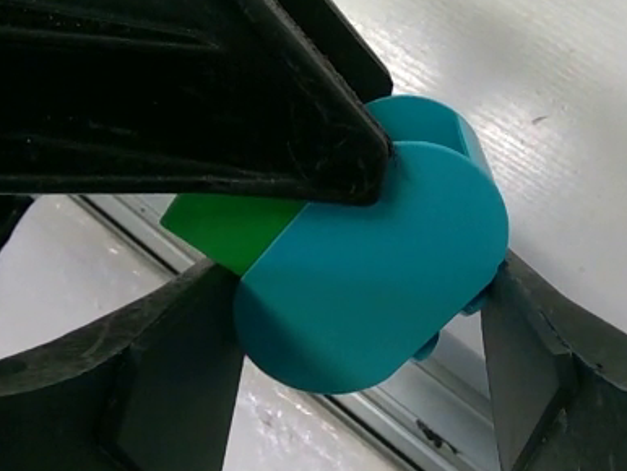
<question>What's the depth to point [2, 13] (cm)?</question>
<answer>about 9.4 centimeters</answer>
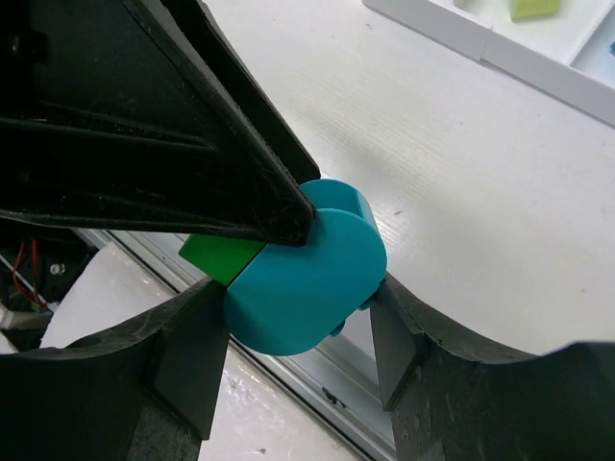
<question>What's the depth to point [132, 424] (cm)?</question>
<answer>about 6.7 centimeters</answer>
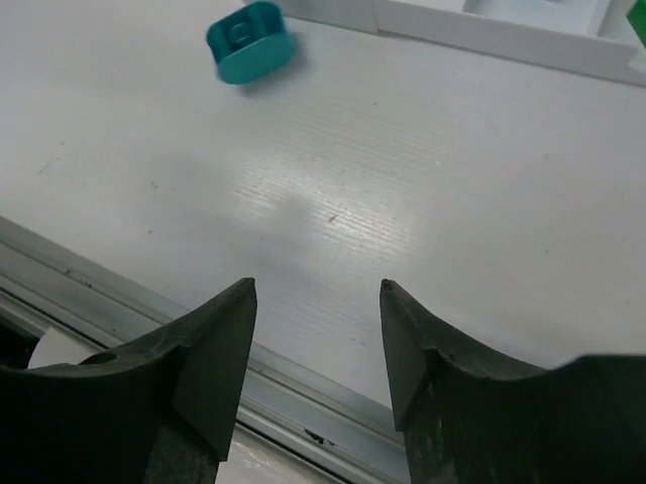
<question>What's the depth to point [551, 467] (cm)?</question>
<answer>about 4.1 centimeters</answer>
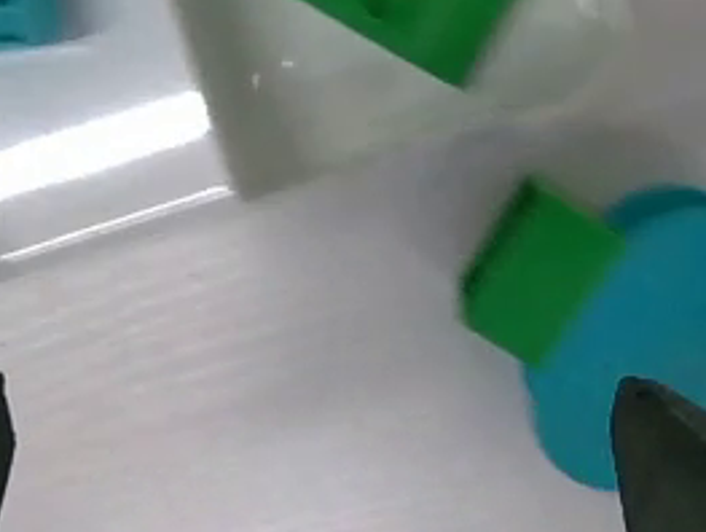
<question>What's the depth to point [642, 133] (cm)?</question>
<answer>about 23.0 centimeters</answer>
